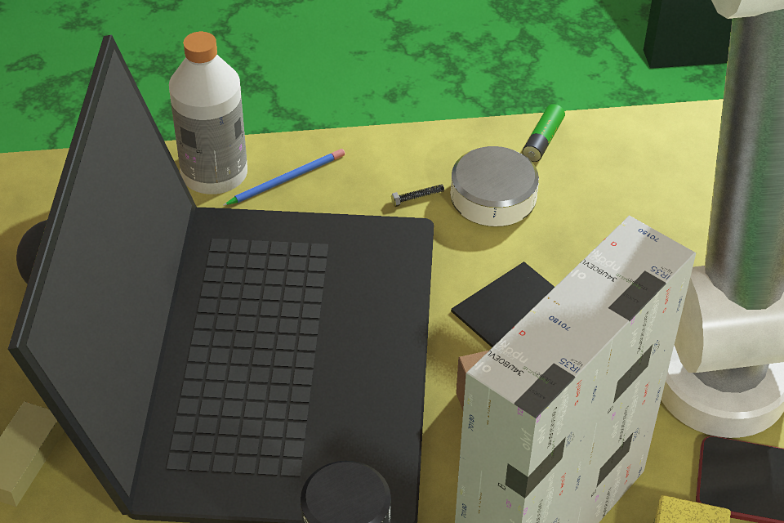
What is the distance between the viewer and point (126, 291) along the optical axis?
1.22 metres

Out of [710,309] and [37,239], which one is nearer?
[710,309]

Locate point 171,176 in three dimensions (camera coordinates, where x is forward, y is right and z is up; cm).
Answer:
(135.9, -20.5, 8.0)

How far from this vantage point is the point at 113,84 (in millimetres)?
1252

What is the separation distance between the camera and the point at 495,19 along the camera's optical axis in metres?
2.68

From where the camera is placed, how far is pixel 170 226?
1.34 metres

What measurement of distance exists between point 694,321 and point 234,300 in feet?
1.37

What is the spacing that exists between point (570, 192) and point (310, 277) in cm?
28.3

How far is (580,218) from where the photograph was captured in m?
1.42

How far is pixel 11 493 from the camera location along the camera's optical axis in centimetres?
117.9

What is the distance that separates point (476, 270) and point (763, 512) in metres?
0.35

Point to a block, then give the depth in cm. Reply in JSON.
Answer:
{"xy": [25, 449], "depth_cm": 120.5}

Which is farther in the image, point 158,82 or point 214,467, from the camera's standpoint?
point 158,82

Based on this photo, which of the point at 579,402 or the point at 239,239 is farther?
the point at 239,239

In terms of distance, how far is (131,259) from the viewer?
124.3 cm

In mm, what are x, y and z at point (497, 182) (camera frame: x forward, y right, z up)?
(1406, 102, 76)

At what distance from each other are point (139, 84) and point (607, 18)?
860 mm

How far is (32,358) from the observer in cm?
104.6

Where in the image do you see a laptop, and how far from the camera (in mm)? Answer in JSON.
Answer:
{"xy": [219, 331], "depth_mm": 1306}
